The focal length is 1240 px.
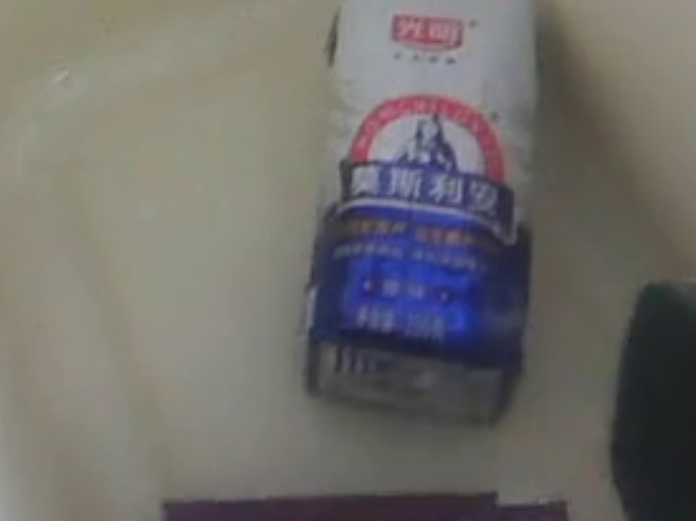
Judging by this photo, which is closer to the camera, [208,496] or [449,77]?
[208,496]

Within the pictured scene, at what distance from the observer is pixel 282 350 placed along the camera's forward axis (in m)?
0.320

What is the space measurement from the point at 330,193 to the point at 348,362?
3.9 cm

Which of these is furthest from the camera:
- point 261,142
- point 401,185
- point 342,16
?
point 261,142

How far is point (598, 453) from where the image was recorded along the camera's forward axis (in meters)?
0.306

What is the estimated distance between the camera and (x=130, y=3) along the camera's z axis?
34.8 cm

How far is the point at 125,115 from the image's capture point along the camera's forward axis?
35.2cm

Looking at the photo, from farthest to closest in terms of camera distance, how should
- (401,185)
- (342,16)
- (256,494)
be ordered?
(342,16) → (401,185) → (256,494)

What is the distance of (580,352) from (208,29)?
137 mm

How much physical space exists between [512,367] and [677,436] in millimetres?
180

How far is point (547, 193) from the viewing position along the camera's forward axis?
1.081 ft

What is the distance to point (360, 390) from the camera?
0.301 m

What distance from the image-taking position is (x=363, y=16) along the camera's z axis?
306 millimetres

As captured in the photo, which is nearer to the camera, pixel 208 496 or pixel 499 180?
pixel 208 496

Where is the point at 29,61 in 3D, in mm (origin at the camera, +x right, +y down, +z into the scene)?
(-90, -56, 345)

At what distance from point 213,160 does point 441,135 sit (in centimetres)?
8.0

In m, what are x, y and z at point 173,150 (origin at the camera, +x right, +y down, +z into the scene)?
(-0.049, -0.030, 0.348)

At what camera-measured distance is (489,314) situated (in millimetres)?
280

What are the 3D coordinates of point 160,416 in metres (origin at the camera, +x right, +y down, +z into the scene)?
(-0.047, 0.039, 0.317)

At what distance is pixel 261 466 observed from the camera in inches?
3.39

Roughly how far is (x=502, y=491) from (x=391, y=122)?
0.291 feet

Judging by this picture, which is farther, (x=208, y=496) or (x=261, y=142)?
(x=261, y=142)

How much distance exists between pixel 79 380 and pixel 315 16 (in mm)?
275
